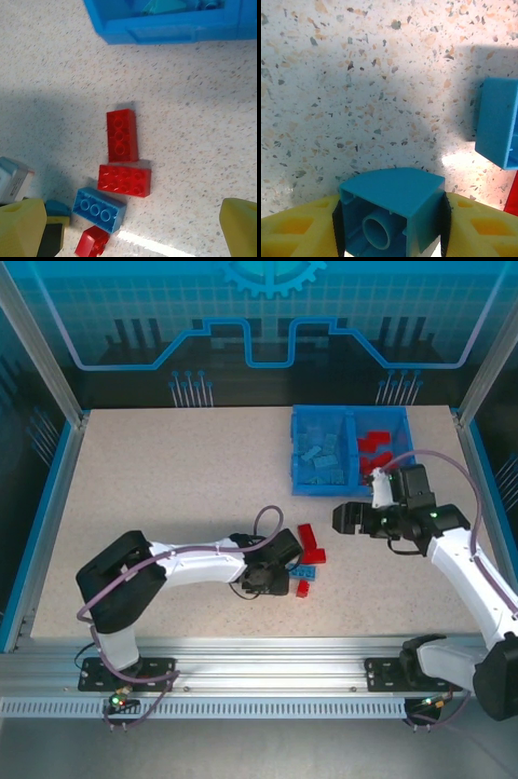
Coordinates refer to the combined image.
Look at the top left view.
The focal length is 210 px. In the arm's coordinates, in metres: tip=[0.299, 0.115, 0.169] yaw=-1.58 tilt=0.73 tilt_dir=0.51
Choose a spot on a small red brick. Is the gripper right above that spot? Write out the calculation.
Small red brick: at (91, 242)
Spot straight below the gripper: (189, 181)
Gap right in the image: about -0.110 m
Gap up in the image: about -0.071 m
Image right, in the arm's axes = (cos(yaw), sin(yaw)) = (cos(-1.58), sin(-1.58)) = (-0.009, -1.000)
Image up, in the arm's axes = (-sin(yaw), cos(yaw)) = (1.000, -0.009)
Move = gap right * image right + gap up * image up = -0.110 * (-0.009, -1.000) + (-0.071) * (1.000, -0.009) = (-0.070, 0.111) m
New position = tip + move = (0.299, 0.115) + (-0.070, 0.111) = (0.229, 0.226) m
Distance to move = sqrt((-0.070)^2 + 0.111^2) = 0.131 m
Lined up (within 0.02 m)? 0.131 >= 0.02, so no
